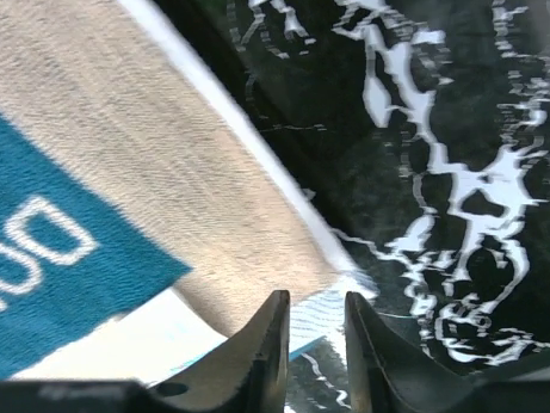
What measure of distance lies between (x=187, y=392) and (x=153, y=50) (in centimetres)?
10.4

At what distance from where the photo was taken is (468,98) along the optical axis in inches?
5.60

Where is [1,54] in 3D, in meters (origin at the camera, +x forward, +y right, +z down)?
(0.146, -0.078, -0.044)

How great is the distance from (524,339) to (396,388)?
0.156m

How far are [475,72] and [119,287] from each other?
152mm

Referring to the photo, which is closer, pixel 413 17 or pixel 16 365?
pixel 413 17

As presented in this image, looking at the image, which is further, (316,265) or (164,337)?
(164,337)

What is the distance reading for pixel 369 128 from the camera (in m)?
0.150

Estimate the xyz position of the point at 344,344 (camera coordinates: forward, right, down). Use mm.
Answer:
(201, 31, 61)

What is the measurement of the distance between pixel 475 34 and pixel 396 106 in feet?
0.098

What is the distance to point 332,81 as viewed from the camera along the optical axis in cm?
14.3

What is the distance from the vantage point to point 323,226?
170 millimetres

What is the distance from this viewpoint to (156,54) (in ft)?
0.469

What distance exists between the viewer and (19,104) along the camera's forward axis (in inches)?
6.05

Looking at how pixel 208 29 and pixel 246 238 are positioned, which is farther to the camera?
pixel 246 238

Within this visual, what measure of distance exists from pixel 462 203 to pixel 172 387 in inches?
4.85

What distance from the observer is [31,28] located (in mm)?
142

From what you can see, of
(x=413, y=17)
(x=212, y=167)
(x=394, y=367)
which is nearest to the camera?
(x=394, y=367)

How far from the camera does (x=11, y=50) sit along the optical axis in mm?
145

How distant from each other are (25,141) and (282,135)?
8.3 cm

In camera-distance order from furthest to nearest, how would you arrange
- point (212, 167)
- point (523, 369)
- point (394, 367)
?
point (523, 369) → point (212, 167) → point (394, 367)

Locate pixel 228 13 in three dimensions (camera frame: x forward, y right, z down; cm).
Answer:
(13.6, -1.3, -5.3)

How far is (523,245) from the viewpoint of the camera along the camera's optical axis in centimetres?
16.8
